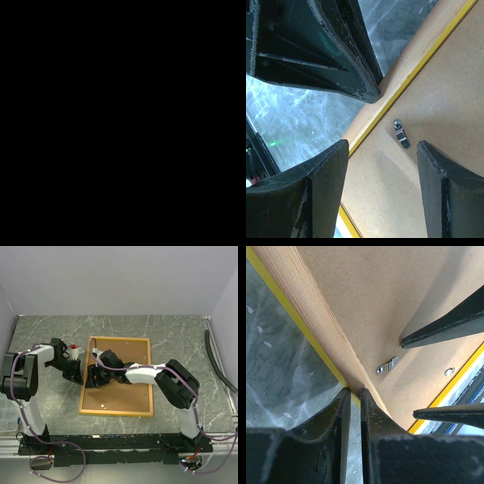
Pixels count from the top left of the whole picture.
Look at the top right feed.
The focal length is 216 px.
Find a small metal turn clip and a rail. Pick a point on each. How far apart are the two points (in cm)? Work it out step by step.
Small metal turn clip: at (401, 134), depth ≈ 16.1 cm
Rail: at (410, 64), depth ≈ 14.1 cm
Gap across the image ≈ 4.7 cm
Depth gap = 16.1 − 14.1 = 2.0 cm
Total distance = √(gap across the image² + depth gap²) = √(4.7² + 2.0²) = 5.1 cm
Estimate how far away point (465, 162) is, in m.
0.14
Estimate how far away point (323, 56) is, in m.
0.13
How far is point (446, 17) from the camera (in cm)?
12.2
